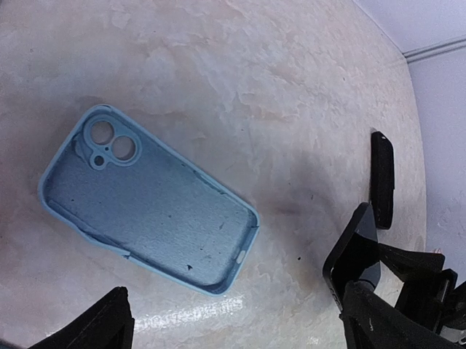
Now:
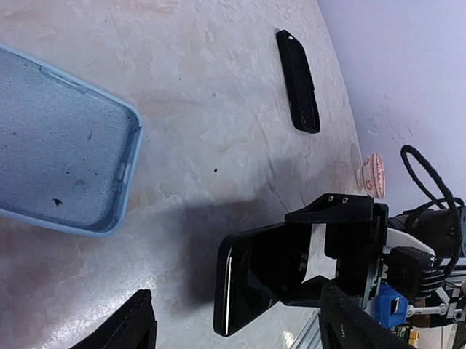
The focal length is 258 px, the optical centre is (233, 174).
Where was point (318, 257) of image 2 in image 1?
hidden
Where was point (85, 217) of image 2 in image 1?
[204, 280]
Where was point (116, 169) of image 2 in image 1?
[233, 252]
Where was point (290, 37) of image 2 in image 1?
[383, 137]
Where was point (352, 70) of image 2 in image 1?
[435, 161]
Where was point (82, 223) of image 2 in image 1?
[201, 283]
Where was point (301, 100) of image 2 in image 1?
[381, 199]
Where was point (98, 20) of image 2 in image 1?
[237, 128]
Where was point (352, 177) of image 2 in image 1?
hidden
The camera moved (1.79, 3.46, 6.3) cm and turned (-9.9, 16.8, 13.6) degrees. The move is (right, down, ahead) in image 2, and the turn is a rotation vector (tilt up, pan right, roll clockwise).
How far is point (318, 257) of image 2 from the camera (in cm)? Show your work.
Match in image 1: hidden, so can't triangulate
Depth ≈ 34.1 cm
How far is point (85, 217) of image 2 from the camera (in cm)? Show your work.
Match in image 1: (204, 280)
Lens distortion: too large to triangulate
Depth ≈ 11.8 cm
